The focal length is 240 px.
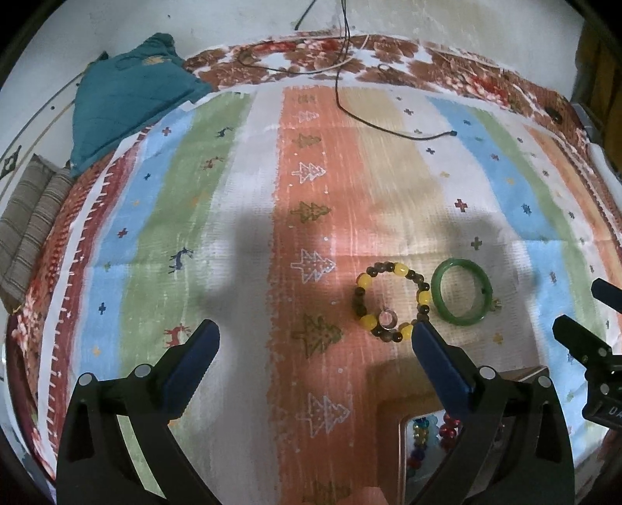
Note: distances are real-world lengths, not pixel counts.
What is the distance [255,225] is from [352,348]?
15.7 cm

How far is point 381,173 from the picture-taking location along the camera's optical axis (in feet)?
0.944

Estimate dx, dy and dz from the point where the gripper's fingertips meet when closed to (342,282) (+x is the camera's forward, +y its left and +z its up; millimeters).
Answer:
(91, -26, 11)

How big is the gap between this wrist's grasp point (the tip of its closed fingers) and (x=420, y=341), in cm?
5.9

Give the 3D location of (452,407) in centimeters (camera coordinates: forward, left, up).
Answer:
(6.1, -4.8, -5.3)

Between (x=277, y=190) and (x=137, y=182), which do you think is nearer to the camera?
(x=277, y=190)

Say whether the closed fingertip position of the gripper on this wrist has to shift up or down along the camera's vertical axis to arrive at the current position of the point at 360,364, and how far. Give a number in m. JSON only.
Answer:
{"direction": "down", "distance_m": 0.056}

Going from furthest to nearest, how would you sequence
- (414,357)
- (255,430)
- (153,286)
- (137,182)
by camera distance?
1. (137,182)
2. (153,286)
3. (414,357)
4. (255,430)

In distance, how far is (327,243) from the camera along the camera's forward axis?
0.788ft

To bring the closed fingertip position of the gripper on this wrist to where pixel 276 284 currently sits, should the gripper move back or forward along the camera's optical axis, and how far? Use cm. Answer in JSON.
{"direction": "forward", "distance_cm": 8.8}

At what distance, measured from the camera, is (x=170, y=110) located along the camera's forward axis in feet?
1.290

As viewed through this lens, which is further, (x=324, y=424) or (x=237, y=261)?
(x=237, y=261)

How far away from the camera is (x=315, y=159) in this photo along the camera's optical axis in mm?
299

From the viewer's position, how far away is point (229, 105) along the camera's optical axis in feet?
1.265

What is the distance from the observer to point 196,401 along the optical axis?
0.165 m

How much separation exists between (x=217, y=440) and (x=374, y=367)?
153mm

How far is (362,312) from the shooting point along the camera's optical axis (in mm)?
207

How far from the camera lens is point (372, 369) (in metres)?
0.183

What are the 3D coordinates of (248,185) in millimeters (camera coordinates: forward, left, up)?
(278, 82, 87)

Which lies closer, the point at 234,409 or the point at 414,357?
the point at 234,409

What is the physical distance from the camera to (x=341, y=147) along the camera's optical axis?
0.311 m

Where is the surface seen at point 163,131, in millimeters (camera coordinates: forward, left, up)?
(347, 293, 241)

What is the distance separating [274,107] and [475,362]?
1.582ft

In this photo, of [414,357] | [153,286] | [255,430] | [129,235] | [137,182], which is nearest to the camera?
[255,430]

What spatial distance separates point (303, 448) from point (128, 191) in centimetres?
43.2

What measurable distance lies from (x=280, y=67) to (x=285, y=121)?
0.297 m

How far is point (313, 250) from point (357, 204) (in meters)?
0.078
